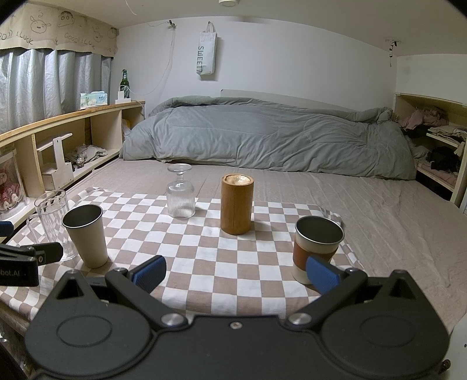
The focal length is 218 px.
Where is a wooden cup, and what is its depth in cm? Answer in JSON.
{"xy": [237, 203], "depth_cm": 44.6}
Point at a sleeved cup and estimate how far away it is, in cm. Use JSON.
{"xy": [317, 248], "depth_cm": 30.3}
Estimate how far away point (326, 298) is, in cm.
6.5
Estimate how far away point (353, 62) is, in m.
1.195
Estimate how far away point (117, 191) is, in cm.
75.7
